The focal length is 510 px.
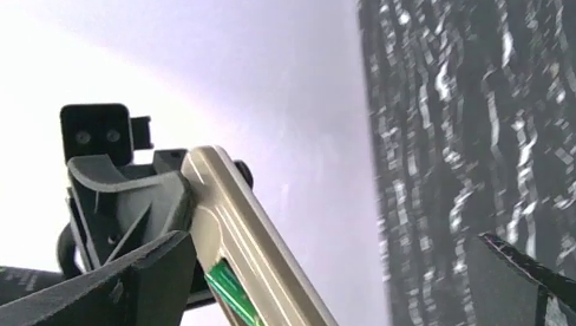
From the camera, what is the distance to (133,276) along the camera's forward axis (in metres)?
0.11

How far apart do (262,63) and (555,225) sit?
54.6 cm

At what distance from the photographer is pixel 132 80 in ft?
2.57

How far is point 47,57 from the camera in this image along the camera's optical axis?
772mm

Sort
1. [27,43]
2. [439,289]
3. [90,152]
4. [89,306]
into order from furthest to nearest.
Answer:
[27,43], [439,289], [90,152], [89,306]

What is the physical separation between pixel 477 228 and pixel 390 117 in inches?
10.30

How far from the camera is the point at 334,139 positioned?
0.81 meters

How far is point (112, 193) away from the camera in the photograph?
0.925 feet

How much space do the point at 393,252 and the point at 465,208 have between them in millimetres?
231

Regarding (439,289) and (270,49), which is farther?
(270,49)

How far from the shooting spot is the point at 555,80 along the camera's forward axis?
1.204 feet

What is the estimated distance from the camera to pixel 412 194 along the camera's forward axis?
64.9 cm

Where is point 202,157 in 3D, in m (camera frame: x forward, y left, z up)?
(0.229, 0.036, 0.002)

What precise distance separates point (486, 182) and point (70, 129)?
1.155 ft

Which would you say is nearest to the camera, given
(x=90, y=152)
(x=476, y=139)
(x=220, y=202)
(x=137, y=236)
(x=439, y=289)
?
(x=220, y=202)

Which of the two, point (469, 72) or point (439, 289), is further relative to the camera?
point (439, 289)

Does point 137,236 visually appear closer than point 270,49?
Yes

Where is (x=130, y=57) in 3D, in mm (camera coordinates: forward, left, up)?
(789, 226, 153)

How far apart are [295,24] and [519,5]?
1.545 feet

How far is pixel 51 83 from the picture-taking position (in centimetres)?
76.7

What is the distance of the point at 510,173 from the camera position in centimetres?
43.1

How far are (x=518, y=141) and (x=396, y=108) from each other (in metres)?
0.28

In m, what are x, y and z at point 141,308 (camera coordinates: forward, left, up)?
(0.116, 0.032, -0.032)
